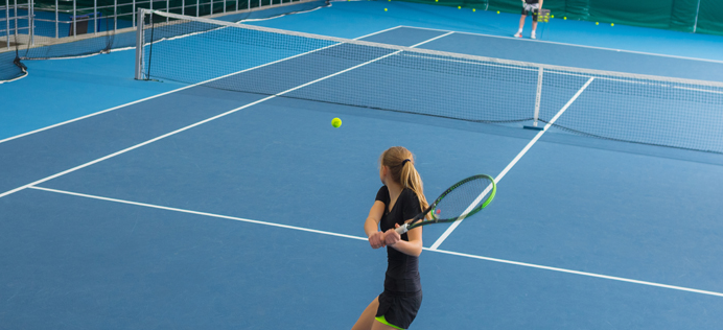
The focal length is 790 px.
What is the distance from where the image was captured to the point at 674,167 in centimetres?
1026

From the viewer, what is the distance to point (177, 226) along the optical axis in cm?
757

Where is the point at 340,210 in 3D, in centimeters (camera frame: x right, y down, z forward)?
(-22, 47, 820)

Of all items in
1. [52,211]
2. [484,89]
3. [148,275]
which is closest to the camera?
[148,275]

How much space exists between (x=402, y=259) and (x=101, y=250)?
12.2 feet

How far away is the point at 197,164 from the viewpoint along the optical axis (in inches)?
370

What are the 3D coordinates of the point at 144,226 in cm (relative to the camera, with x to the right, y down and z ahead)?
(-202, 57, 753)

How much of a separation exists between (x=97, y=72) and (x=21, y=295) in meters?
8.62

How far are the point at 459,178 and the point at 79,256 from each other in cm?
448

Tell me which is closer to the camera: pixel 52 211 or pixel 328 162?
pixel 52 211

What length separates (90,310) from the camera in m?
5.94

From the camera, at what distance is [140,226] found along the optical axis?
7.53 metres

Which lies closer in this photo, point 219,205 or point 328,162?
point 219,205

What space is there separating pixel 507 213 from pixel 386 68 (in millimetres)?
7671

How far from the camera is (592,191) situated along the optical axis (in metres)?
9.13

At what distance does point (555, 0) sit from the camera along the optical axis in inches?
1017

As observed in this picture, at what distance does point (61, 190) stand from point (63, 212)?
642 mm

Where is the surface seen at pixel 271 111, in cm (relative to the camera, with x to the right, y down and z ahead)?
(-135, -80, 1199)

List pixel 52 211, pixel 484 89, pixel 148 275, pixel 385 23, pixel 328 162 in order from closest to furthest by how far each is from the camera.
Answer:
pixel 148 275
pixel 52 211
pixel 328 162
pixel 484 89
pixel 385 23

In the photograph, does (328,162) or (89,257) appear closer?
(89,257)

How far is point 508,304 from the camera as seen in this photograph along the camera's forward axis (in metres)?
6.28

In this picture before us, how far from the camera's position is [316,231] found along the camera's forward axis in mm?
7615

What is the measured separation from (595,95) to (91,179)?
9.22 metres
